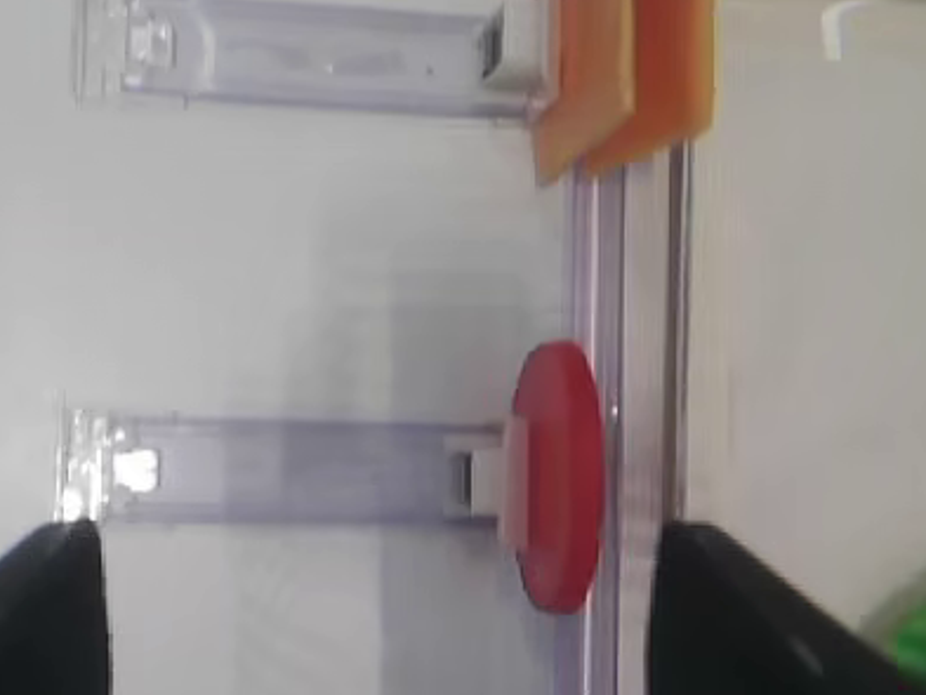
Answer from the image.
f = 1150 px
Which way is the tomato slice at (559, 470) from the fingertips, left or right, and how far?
5.2 cm to the right

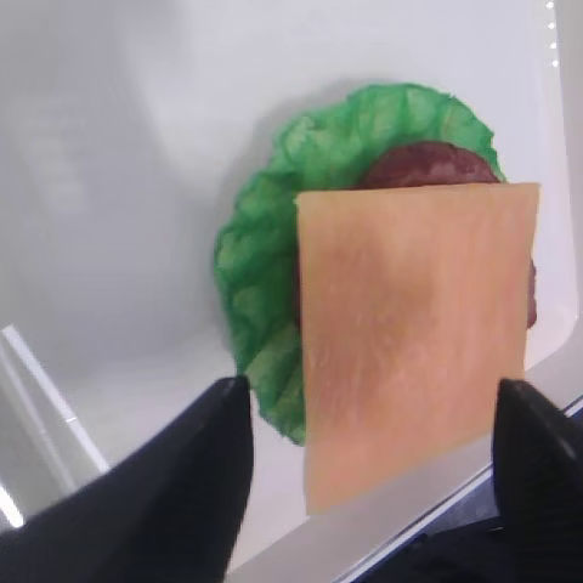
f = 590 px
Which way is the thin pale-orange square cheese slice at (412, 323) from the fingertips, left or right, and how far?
1.1 cm to the right

